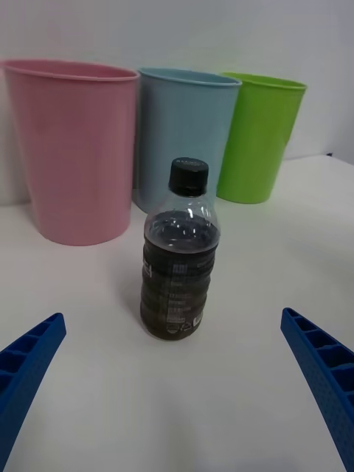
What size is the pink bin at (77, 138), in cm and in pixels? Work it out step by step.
Actual size ≈ 26.2 cm
Edge pixels: (60, 243), (71, 63)
Apparent size = √((71 - 60)² + (243 - 63)²) = 180 px
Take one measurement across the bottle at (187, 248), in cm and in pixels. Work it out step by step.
Actual size ≈ 6.2 cm
Edge pixels: (144, 247), (215, 250)
Apparent size = √((215 - 144)² + (250 - 247)²) = 71 px
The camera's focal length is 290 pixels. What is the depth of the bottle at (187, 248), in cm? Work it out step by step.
Depth = focal length × actual size / apparent size = 290 × 6.2 / 71 = 25.3 cm
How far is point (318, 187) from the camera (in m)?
0.707
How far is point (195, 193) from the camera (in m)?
0.227
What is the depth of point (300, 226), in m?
0.534
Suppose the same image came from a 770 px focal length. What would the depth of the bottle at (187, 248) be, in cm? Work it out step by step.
Depth = focal length × actual size / apparent size = 770 × 6.2 / 71 = 67.2 cm
